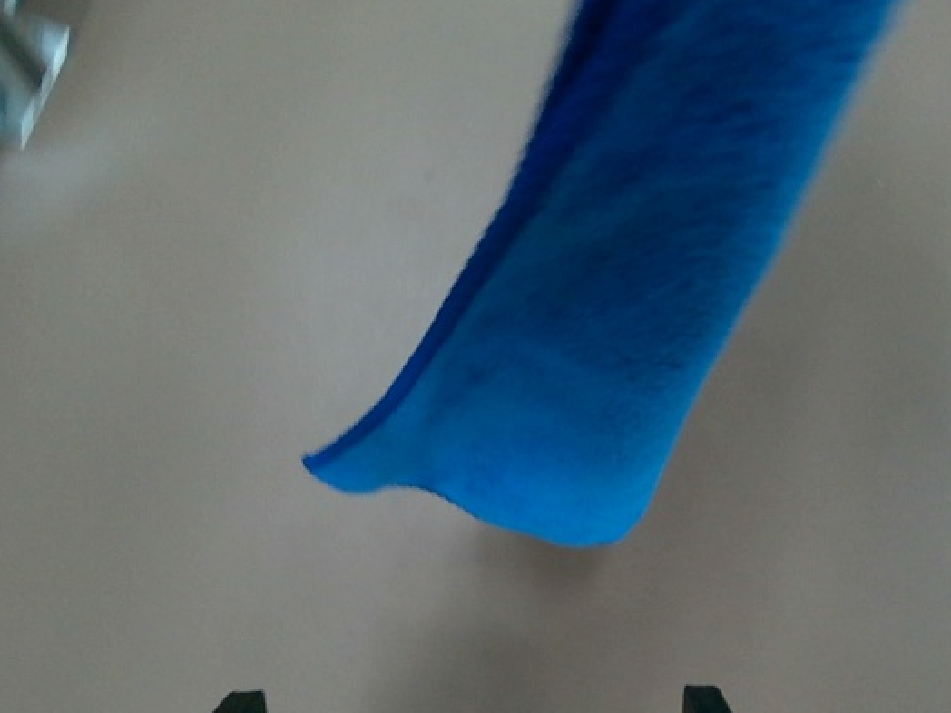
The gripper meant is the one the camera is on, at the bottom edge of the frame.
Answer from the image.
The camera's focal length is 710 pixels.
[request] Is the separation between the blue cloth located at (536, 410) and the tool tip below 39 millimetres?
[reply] No
